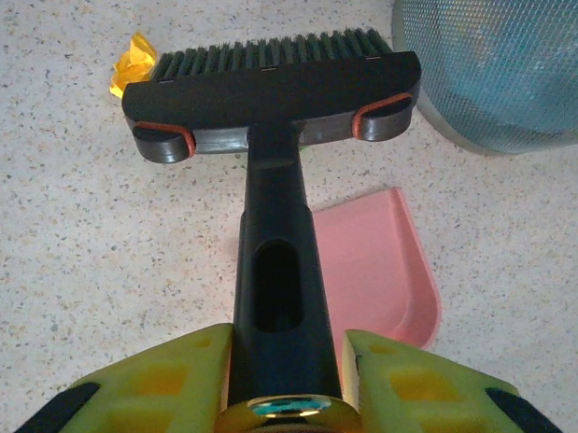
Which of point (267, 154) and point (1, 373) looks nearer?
point (267, 154)

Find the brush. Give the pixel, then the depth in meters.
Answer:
(276, 80), 0.156 meters

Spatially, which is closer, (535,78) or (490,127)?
(535,78)

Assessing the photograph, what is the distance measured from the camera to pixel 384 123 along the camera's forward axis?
0.15 meters

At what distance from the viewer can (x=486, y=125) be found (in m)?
0.30

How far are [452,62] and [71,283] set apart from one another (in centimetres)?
31.8

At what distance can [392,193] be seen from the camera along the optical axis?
31.2 cm

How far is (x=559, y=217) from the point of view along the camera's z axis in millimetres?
368

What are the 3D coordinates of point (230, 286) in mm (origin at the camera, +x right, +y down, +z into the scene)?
(-44, 52, 270)

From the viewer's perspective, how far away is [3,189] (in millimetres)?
231

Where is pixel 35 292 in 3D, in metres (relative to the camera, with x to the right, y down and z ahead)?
(-0.166, 0.050, 0.234)

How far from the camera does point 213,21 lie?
0.28 m

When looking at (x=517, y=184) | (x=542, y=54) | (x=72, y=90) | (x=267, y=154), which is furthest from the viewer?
(x=517, y=184)

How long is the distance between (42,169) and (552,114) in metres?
0.36

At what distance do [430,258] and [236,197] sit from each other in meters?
0.18

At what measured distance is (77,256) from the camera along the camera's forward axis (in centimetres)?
24.2

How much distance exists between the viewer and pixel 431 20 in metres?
0.28

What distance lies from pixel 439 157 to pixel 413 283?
11.6cm
